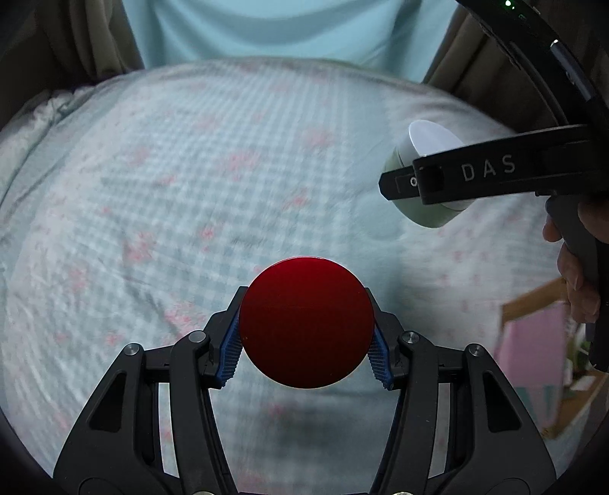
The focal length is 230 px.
Question: What is the true 3D distance from the spot at pixel [343, 417] to the red-lidded tin at [306, 323]? Reply in plain English.
Answer: The distance from the spot at pixel [343, 417] to the red-lidded tin at [306, 323] is 143mm.

Question: Please tell me the depth of the red-lidded tin at [306, 323] as seen from the camera. Reply in plain English.
Answer: The red-lidded tin at [306, 323] lies at roughly 81mm from the camera.

Question: camera to the spot at pixel [343, 417] distance pls
Reply in plain English.
Answer: The spot at pixel [343, 417] is at a depth of 151mm.

Question: Please tell me the depth of the spot at pixel [384, 278] as seen from the camera. Reply in plain English.
Answer: The spot at pixel [384, 278] sits 218mm from the camera.

